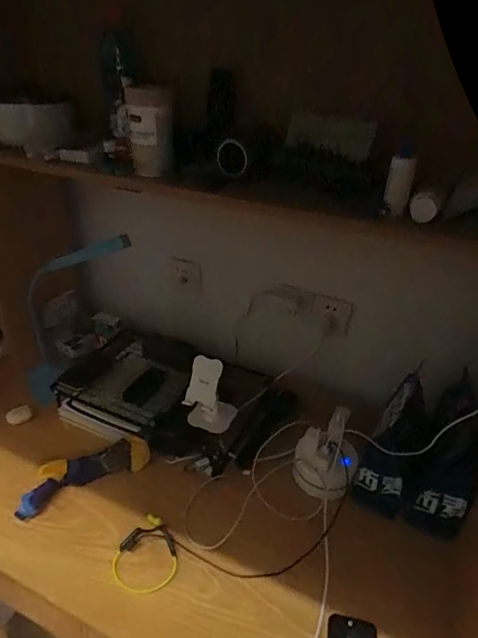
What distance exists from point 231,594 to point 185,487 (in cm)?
21.5

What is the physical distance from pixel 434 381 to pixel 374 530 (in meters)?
0.294

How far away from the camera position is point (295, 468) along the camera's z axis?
2.679 ft

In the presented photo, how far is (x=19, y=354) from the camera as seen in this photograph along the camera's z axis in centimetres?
114.7

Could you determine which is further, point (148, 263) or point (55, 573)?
point (148, 263)

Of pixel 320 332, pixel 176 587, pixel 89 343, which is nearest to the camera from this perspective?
pixel 176 587

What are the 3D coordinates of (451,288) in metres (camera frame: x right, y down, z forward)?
(0.415, -0.060, 0.864)

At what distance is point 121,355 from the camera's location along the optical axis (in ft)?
3.530

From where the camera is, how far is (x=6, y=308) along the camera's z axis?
1.110 meters

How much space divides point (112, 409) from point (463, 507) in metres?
0.670

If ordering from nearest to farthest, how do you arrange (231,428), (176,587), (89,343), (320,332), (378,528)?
(176,587)
(378,528)
(231,428)
(320,332)
(89,343)

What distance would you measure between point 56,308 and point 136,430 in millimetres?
392

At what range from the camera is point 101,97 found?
24.52 inches

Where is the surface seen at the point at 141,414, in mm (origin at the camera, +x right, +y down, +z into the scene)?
(-200, 194, 905)

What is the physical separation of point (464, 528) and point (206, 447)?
470 mm

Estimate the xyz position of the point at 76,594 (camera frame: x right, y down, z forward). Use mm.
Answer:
(-249, 420, 677)

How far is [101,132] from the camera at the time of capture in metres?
0.749

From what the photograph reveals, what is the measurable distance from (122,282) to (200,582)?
0.643m

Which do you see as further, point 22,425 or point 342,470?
point 22,425

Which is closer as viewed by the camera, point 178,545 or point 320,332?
point 178,545

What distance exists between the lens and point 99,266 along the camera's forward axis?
3.231 ft

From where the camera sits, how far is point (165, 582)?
69.0 centimetres

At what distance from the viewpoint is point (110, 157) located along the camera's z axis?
0.737 meters
